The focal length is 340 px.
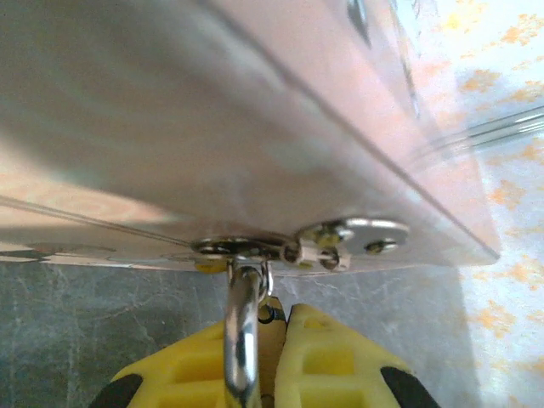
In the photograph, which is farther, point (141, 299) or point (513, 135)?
point (513, 135)

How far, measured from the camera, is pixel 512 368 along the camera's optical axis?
0.517m

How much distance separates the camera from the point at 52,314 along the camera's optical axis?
0.266 feet

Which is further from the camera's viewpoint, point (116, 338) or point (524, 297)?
point (524, 297)

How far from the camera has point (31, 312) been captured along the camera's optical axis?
0.078 m

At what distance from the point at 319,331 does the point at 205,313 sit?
5.5 centimetres

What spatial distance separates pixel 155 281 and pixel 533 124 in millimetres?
735

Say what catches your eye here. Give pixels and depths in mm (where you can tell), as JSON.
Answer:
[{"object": "padlock", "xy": [244, 357], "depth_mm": 59}, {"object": "pink tin", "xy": [255, 127]}, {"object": "hasp", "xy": [255, 249], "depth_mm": 71}]

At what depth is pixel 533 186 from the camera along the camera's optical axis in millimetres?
584

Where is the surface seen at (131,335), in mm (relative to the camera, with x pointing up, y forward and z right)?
(-37, 95, -39)

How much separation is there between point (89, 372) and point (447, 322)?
1.434 ft

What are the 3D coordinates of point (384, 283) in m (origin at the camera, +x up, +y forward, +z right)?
(-0.062, 0.265, 0.093)

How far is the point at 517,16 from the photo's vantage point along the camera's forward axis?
1.463 feet

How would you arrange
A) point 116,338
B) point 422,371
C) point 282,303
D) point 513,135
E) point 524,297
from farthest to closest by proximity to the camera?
point 513,135 > point 524,297 > point 422,371 > point 282,303 > point 116,338

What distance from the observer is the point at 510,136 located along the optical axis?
62.4 centimetres

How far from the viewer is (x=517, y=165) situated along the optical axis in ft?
2.004

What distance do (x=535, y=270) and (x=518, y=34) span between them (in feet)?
1.202

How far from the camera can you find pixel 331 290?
0.194 metres
